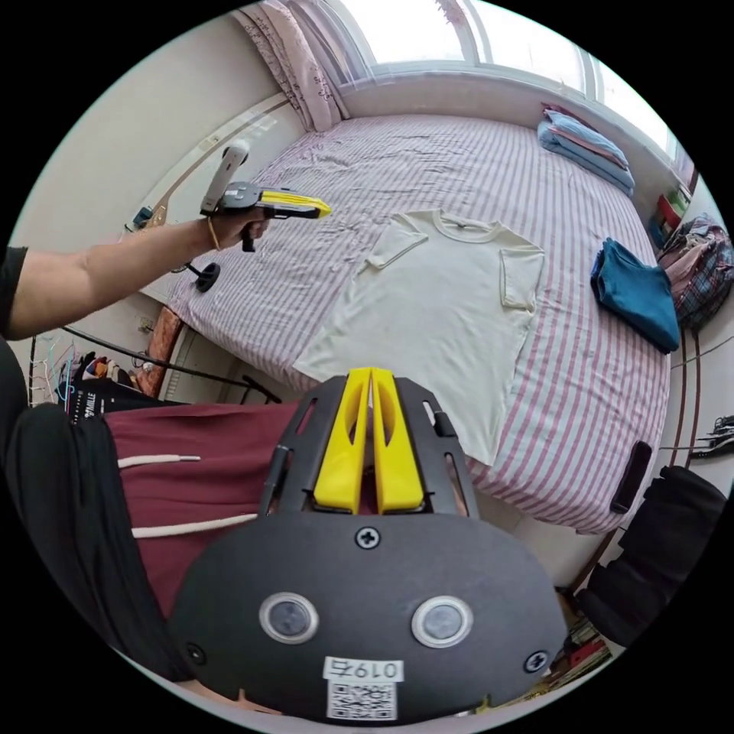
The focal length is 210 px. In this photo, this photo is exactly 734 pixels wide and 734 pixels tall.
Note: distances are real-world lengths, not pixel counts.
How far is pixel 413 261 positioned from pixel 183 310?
1428mm

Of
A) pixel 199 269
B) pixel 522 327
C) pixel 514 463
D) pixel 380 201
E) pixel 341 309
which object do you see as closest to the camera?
pixel 514 463

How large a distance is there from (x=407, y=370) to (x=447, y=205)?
2.336ft

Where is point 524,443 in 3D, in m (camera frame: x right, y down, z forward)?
(0.401, 0.182, 0.453)

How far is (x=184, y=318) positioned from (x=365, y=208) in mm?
1269

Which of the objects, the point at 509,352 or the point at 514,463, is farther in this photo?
the point at 509,352

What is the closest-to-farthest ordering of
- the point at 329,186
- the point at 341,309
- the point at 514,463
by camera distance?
the point at 514,463
the point at 341,309
the point at 329,186

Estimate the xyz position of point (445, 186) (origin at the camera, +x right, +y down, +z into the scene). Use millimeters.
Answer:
(341, -835, 711)

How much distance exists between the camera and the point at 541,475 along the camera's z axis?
415 mm

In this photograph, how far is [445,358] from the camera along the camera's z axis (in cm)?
57.2

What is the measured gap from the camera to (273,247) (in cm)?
93.0

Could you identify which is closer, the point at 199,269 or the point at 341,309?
the point at 341,309

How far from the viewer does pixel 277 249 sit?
0.913m

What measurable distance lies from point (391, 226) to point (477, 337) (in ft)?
1.784

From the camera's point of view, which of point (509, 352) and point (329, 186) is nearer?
point (509, 352)

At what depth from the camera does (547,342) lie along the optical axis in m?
0.487

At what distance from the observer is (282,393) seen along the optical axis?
1.575 m

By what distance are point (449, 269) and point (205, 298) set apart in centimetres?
130.9

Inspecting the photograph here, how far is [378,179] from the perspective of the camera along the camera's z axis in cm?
84.2

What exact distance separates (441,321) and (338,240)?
58.3 cm

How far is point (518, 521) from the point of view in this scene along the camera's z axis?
2.882ft

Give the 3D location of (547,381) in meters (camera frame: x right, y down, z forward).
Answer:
(0.486, 0.024, 0.469)

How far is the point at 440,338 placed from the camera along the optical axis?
0.589m
